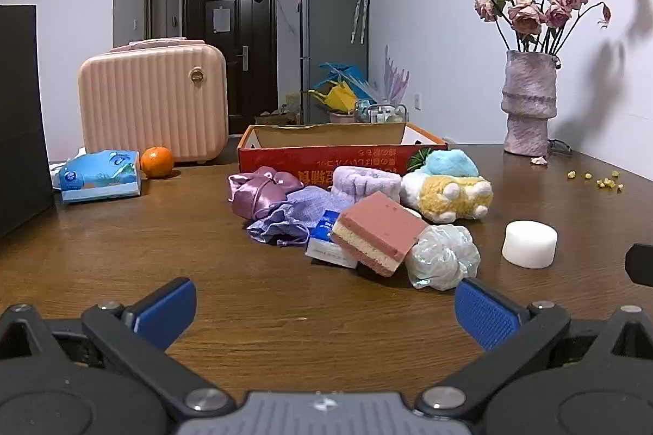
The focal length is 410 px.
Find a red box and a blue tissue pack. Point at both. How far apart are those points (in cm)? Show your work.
Red box: pixel (306, 152), depth ≈ 61.4 cm
Blue tissue pack: pixel (104, 174), depth ≈ 57.9 cm
Gap across the image ≈ 32.5 cm
Depth gap = 61.4 − 57.9 = 3.5 cm
Straight-line distance = √(gap across the image² + depth gap²) = √(32.5² + 3.5²) = 32.7 cm
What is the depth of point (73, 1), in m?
2.42
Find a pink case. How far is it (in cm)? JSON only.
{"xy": [161, 91], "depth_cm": 73.6}
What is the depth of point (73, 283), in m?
0.35
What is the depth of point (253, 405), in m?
0.06
